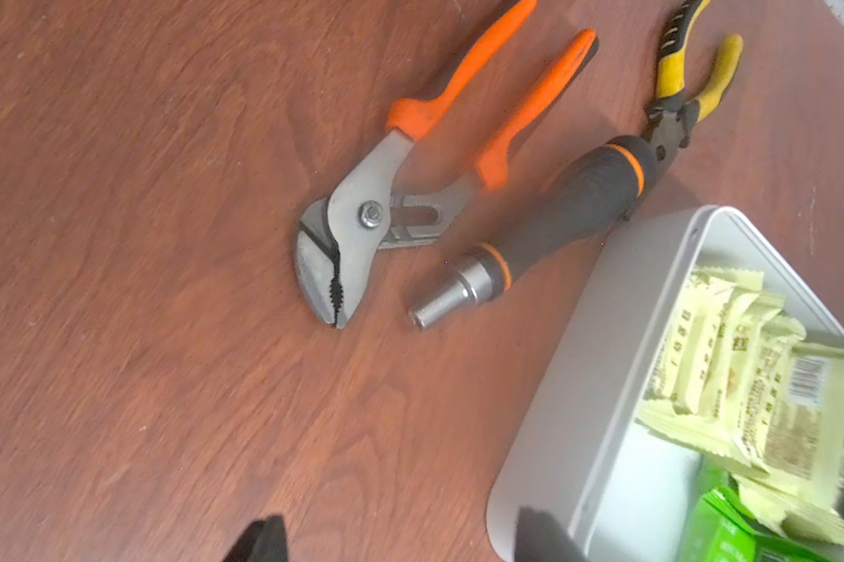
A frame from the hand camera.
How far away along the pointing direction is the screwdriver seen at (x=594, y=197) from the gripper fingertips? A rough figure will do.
Still 16cm.

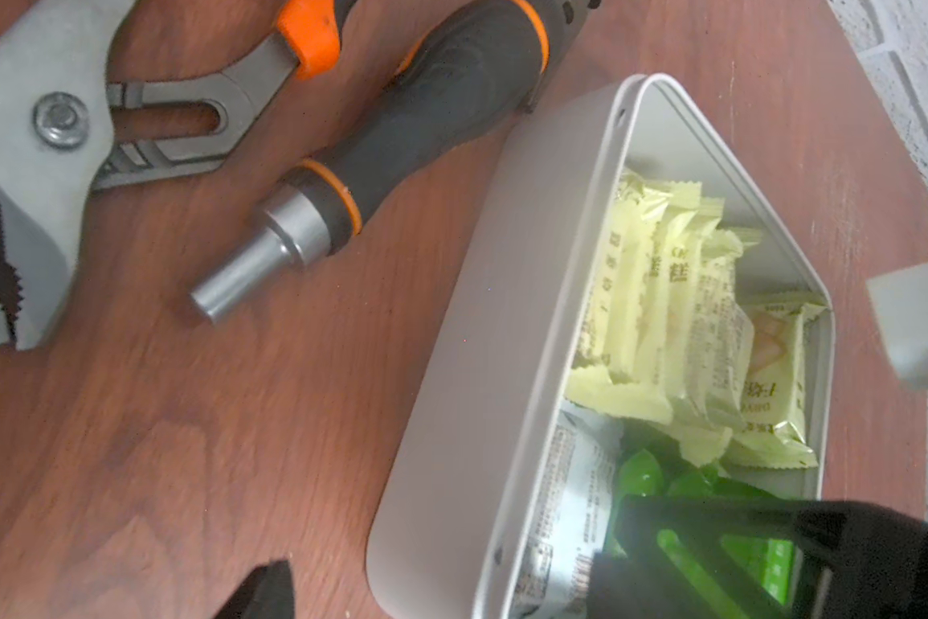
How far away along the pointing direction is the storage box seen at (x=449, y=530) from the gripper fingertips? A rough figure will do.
Still 4cm.

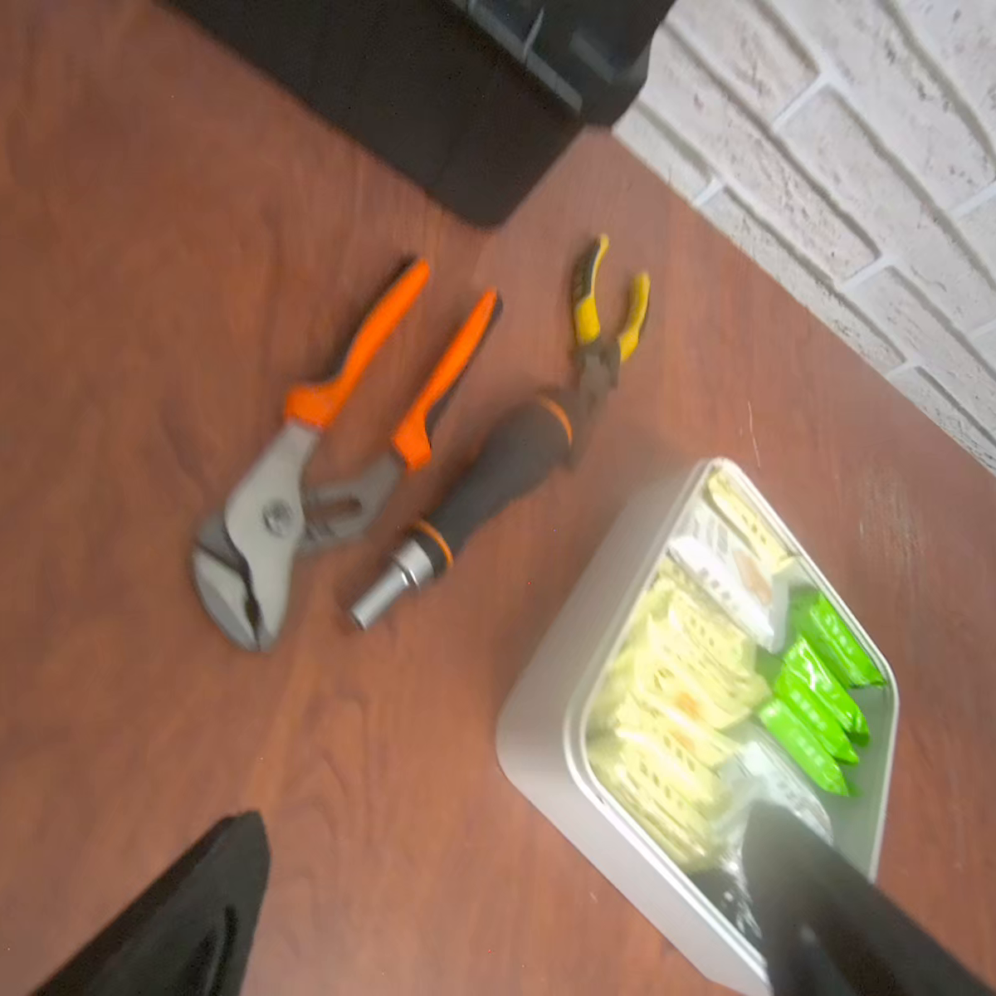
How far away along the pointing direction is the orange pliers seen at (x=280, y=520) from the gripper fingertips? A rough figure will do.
Still 13cm.

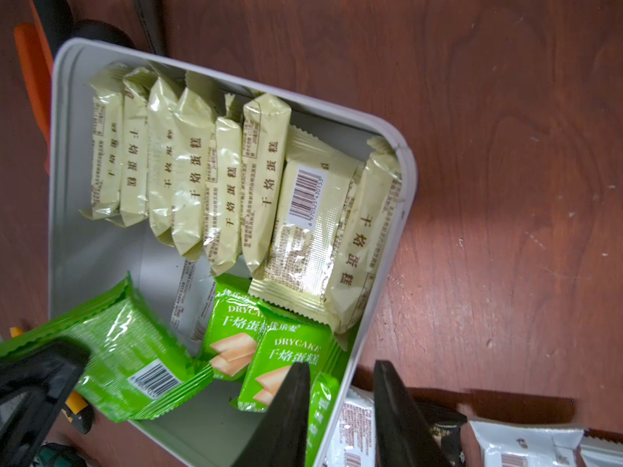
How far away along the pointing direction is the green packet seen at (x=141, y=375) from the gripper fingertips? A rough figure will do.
Still 3cm.

